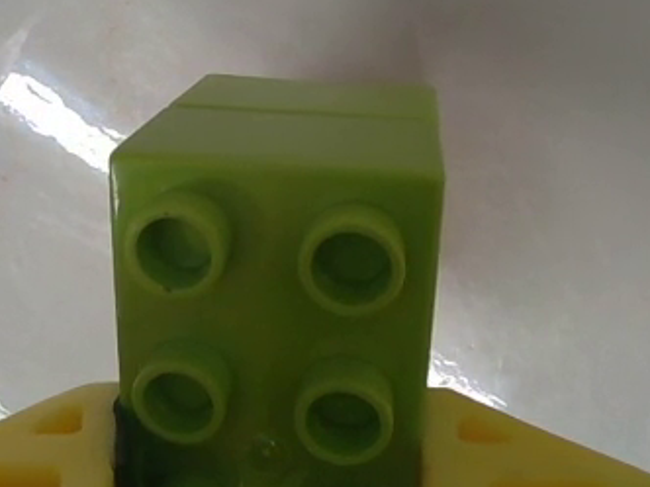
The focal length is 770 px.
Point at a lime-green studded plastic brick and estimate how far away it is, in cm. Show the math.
Position in the image: (277, 202)
Edge pixels: (120, 349), (427, 349)
Size in pixels = 427 − 120 = 307 px
Physical size ≈ 3.1 cm
Depth = focal length × physical size ÷ size in pixels = 770 × 3.1 ÷ 307 = 7.8 cm
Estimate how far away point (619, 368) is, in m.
0.147
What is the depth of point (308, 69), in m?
0.141
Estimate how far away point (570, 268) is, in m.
0.142
